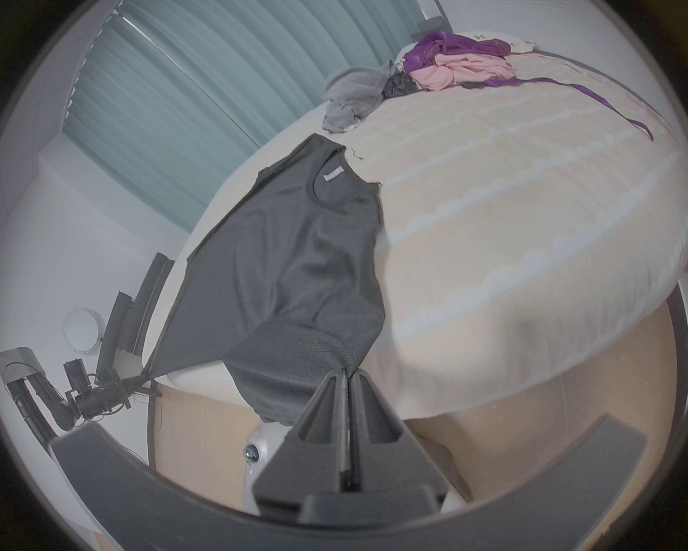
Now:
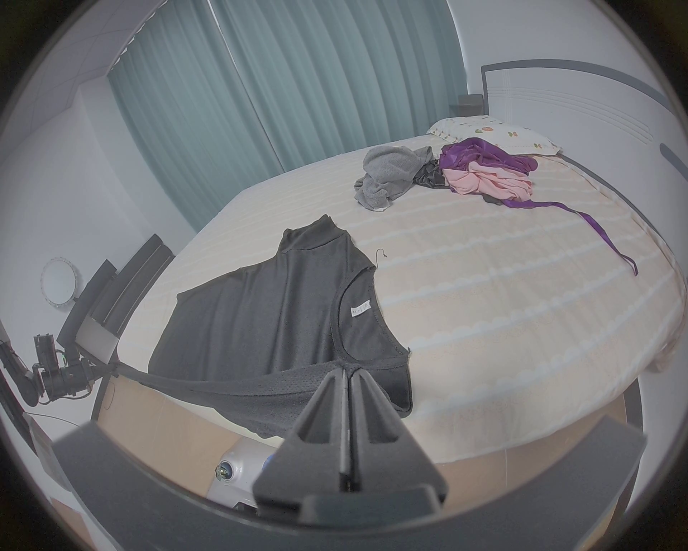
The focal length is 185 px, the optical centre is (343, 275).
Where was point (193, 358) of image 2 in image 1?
[189, 336]
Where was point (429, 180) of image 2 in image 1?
[399, 90]
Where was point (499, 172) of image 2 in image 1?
[470, 57]
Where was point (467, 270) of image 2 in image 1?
[461, 138]
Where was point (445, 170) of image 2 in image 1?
[412, 73]
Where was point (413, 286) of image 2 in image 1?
[399, 170]
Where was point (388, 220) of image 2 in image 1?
[361, 131]
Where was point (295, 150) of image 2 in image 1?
[265, 124]
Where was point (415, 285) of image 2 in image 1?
[400, 169]
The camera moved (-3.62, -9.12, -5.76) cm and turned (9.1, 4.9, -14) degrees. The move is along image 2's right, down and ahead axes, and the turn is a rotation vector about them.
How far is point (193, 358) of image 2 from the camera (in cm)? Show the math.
Match in image 1: (189, 336)
Lens distortion: too large to triangulate
Depth ≈ 30.0 cm
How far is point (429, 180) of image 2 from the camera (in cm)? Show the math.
Match in image 1: (399, 90)
Lens distortion: too large to triangulate
Depth ≈ 47.4 cm
